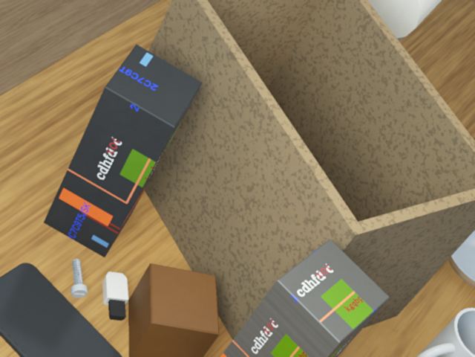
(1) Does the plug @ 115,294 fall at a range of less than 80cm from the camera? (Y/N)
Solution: N.
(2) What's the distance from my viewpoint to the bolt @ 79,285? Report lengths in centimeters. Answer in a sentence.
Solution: The distance from the camera to the bolt @ 79,285 comes out to 104.9cm.
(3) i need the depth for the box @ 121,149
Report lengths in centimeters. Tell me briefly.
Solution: Measured from the camera, the box @ 121,149 is 100.1cm away.
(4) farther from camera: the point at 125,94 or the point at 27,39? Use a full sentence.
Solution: Between the point at 125,94 and the point at 27,39, the greater distance from the camera belongs to the point at 27,39.
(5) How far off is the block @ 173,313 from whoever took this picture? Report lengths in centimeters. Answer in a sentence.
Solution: The distance from the camera to the block @ 173,313 comes out to 100.9cm.
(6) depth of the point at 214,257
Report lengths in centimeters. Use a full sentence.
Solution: The photo places the point at 214,257 at a depth of 109.8cm.
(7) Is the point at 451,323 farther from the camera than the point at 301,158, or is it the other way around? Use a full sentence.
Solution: From the camera's viewpoint, the farther of the point at 451,323 and the point at 301,158 is the point at 451,323.
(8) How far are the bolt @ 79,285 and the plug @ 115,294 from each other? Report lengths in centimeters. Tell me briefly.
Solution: Going straight from the bolt @ 79,285 to the plug @ 115,294 covers 3.6cm.
